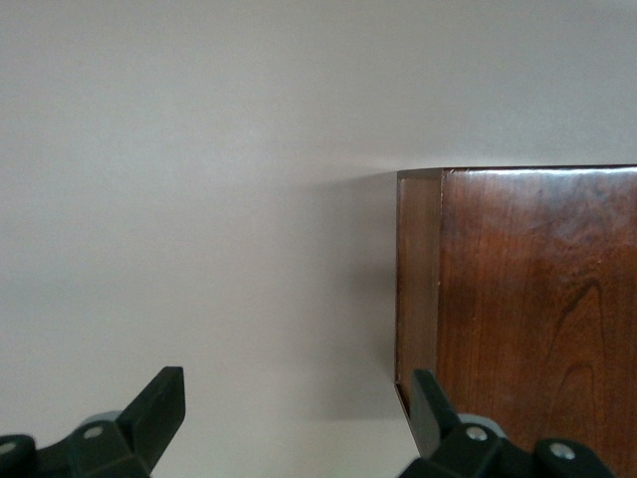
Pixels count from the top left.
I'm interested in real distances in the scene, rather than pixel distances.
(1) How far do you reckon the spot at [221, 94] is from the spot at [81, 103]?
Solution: I'd say 0.206 m.
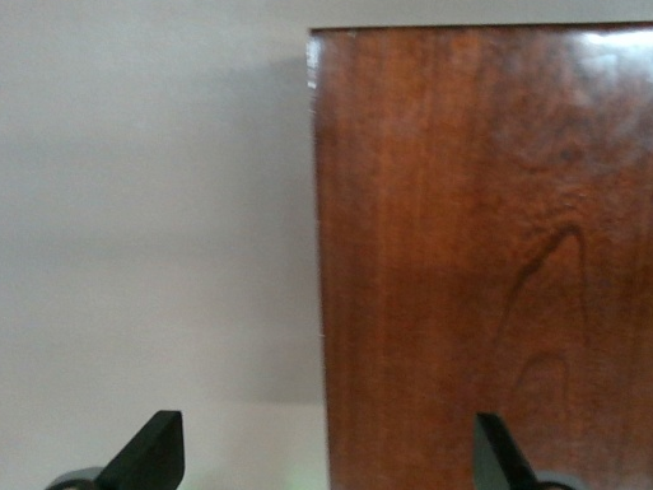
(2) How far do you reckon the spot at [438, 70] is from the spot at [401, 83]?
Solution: I'd say 0.022 m.
